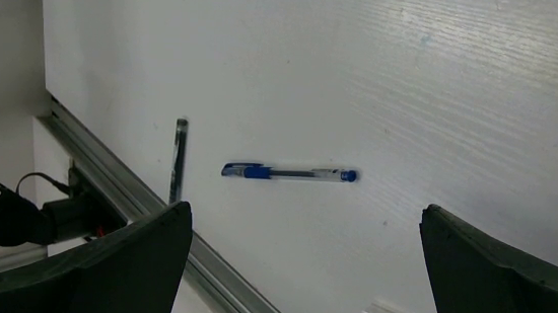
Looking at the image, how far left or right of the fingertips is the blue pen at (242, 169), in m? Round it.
Left: 0.06 metres.
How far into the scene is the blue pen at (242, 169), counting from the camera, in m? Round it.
Roughly 0.35 metres.
